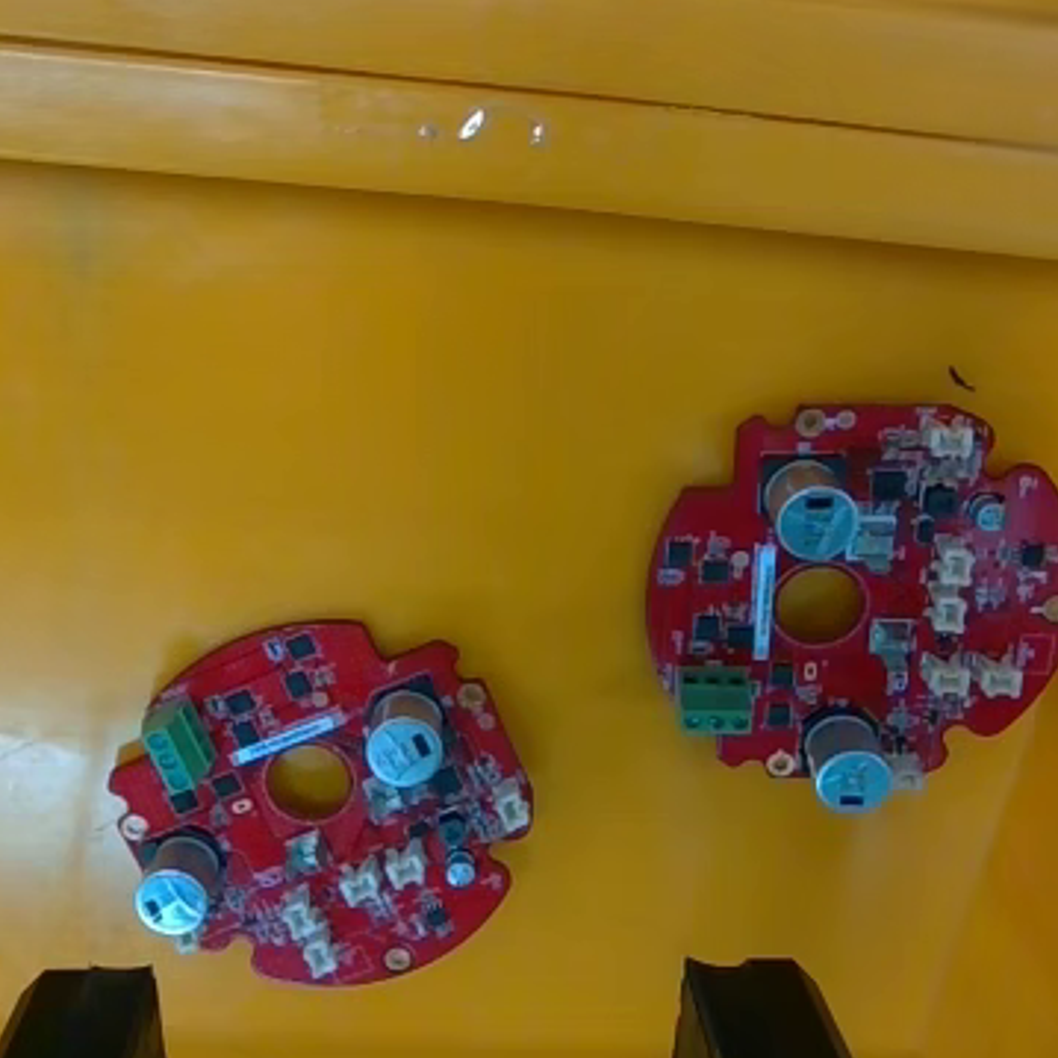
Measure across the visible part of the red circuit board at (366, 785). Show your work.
Real size ≈ 7.2 cm
Edges: (220, 859), (499, 719)
Apparent size = sqrt((499 - 220)^2 + (859 - 719)^2) = 312 px
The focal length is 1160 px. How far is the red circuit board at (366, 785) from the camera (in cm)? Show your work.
Depth = focal length * real size / apparent size = 1160 * 7.2 / 312 = 26.8 cm
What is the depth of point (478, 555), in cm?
25.2
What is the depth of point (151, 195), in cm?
22.1
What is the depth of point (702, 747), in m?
0.273
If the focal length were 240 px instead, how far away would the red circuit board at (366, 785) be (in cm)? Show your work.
Depth = focal length * real size / apparent size = 240 * 7.2 / 312 = 5.5 cm
